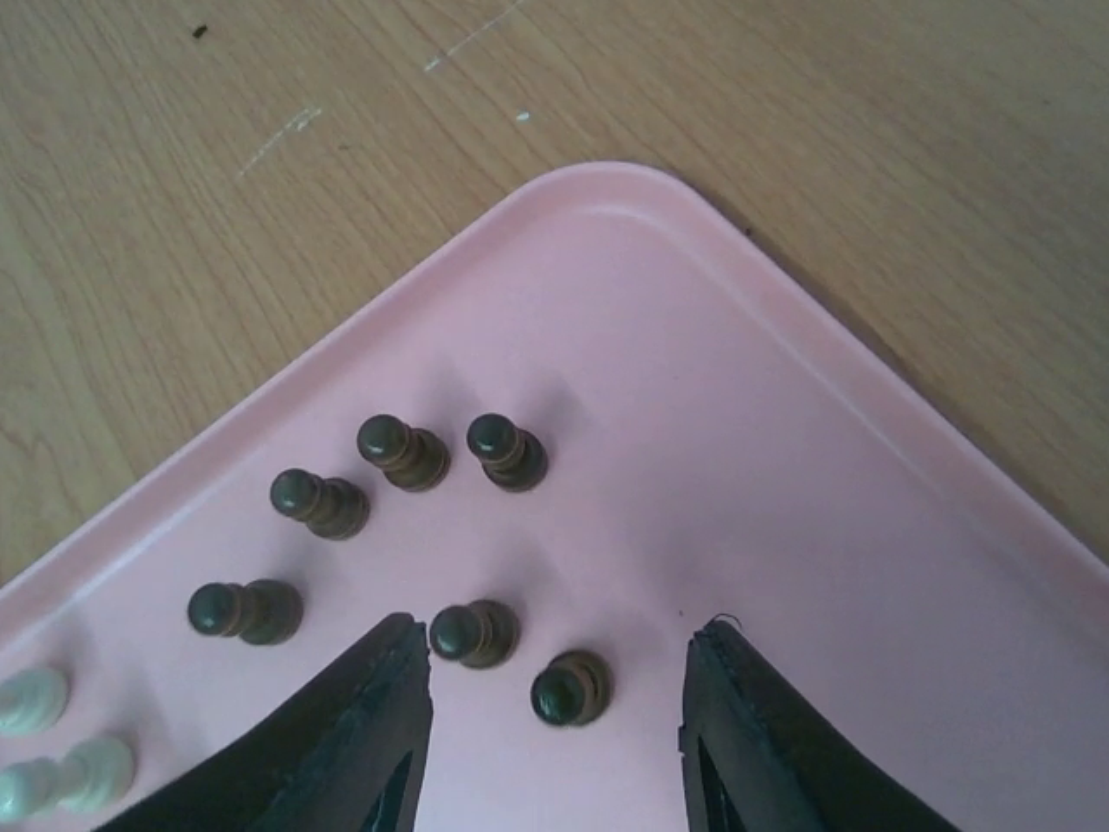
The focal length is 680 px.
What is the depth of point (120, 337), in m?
0.209
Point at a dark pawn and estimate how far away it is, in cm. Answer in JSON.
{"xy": [510, 455], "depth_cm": 14.7}
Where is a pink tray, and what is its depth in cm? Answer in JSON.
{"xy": [749, 468], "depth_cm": 15.8}
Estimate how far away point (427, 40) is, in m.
0.223
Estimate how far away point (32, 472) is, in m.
0.200
